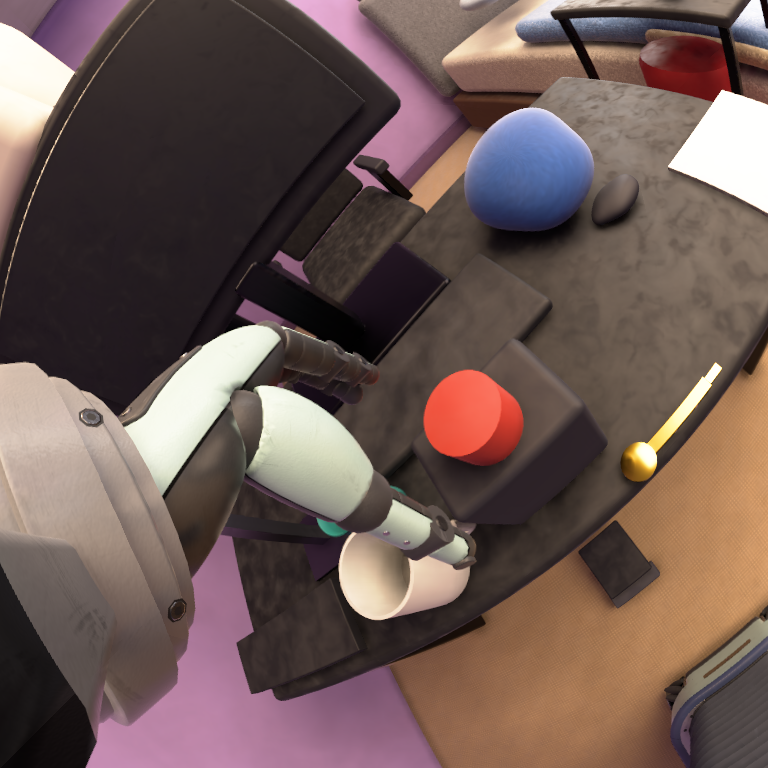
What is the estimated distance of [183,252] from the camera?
0.39 m

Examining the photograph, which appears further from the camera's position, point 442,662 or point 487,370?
point 442,662

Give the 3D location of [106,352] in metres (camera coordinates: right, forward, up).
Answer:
(-0.411, 0.419, 0.047)

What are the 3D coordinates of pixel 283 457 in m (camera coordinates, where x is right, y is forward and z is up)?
(-0.022, 0.075, -0.016)

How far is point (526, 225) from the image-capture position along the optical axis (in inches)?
16.62

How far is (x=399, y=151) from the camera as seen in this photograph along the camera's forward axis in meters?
2.01

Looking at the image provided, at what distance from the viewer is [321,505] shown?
82 mm

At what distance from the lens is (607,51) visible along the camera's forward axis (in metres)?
0.67

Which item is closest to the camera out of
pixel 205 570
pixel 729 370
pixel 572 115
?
pixel 729 370

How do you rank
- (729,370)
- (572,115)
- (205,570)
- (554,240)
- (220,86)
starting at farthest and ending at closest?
(205,570), (572,115), (554,240), (220,86), (729,370)

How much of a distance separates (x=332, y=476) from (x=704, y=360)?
38.0 centimetres

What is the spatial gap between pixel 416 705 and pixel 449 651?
0.30 m

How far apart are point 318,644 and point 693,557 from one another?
0.96 meters

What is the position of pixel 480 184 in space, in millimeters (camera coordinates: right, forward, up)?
(130, 421, 269)

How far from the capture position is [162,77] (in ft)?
0.80

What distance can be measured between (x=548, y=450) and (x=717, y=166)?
466 mm

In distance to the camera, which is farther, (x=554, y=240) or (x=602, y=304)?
(x=554, y=240)

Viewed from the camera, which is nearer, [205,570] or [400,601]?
[400,601]

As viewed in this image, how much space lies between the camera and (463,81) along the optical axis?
148.9 centimetres

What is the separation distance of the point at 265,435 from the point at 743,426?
3.890ft

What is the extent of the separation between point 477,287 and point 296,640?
0.61m

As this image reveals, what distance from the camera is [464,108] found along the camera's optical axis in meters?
1.71

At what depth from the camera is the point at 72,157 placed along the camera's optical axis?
0.809ft
